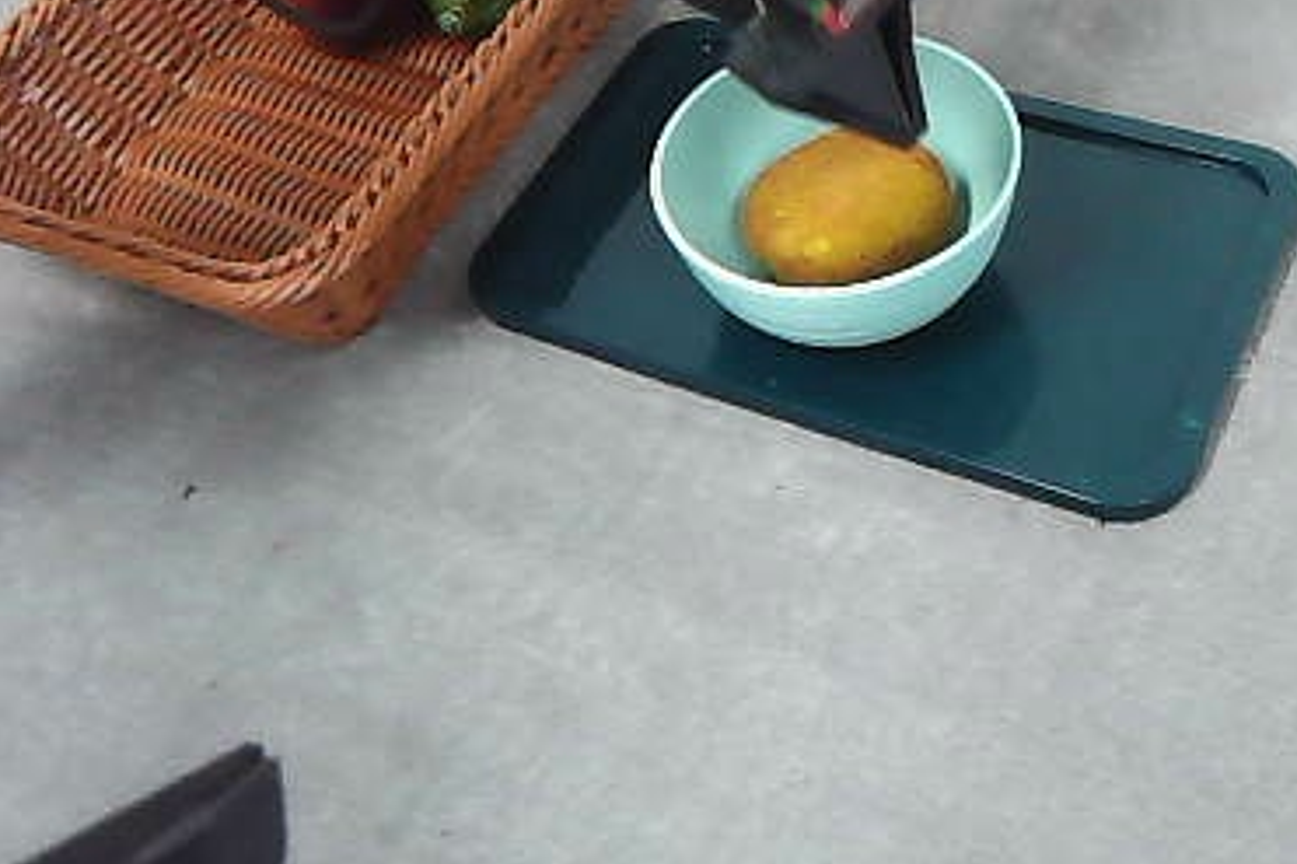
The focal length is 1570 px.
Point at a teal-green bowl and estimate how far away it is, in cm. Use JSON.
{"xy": [711, 232], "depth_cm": 51.8}
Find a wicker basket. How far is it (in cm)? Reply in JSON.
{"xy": [173, 103], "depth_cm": 63.0}
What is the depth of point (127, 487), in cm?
53.0
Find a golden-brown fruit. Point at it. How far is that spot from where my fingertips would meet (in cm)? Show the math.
Where the fingertips would meet: pixel (872, 793), depth ≈ 12.3 cm
Golden-brown fruit: pixel (854, 211), depth ≈ 50.5 cm
Forward = object depth - fingertip depth = 50.5 - 12.3 = 38.2 cm
Right of the fingertips ≈ -0.3 cm
Down from the fingertips ≈ -9.5 cm
Straight-line distance = sqrt(forward^2 + right^2 + down^2) = sqrt(38.2^2 + (-0.3)^2 + (-9.5)^2) = 39.4 cm
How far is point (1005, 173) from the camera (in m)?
0.500
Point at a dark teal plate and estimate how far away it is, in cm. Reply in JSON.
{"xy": [1116, 330], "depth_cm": 52.2}
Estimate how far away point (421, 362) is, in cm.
54.9
